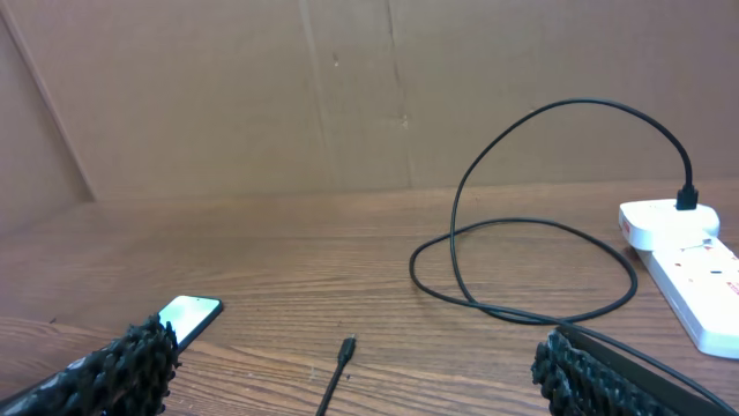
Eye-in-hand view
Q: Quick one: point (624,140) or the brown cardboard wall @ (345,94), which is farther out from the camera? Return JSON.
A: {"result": "brown cardboard wall @ (345,94)"}
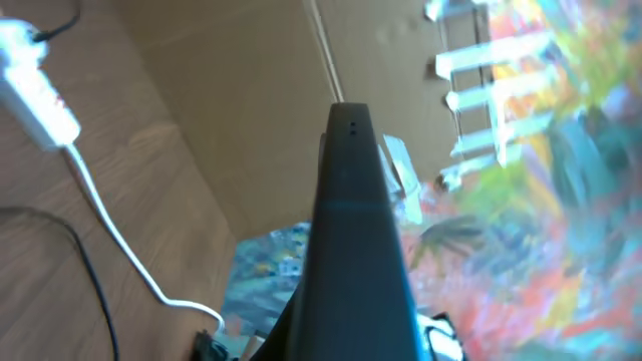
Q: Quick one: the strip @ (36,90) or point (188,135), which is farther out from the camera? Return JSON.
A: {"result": "point (188,135)"}
